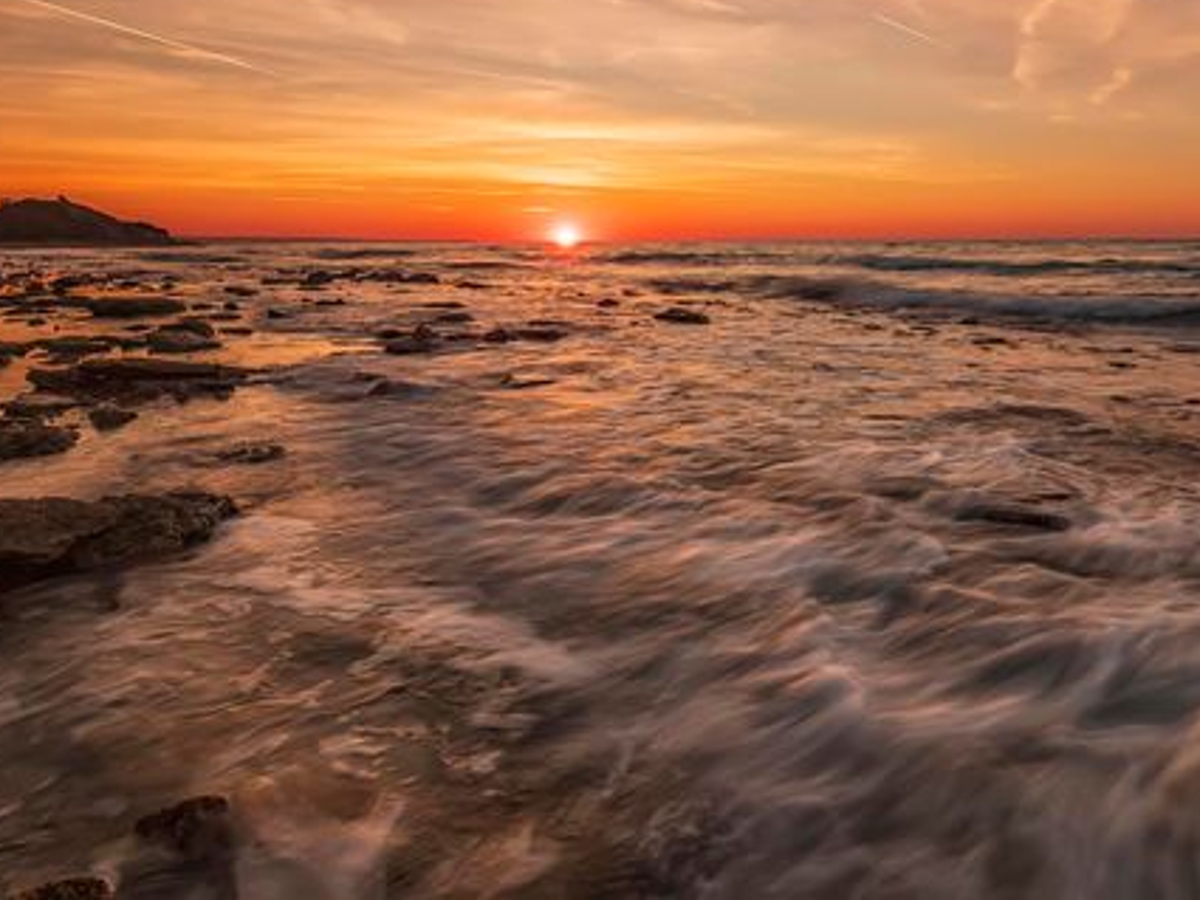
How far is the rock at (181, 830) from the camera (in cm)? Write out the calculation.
Endpoints: (132, 828), (228, 821)
Physical size ≈ 33.5 cm
Size in pixels = √((228 − 132)² + (828 − 821)²) = 96 px
Focal length ≈ 950 px
Depth = focal length × physical size / size in pixels = 950 × 33.5 / 96 = 331.5 cm
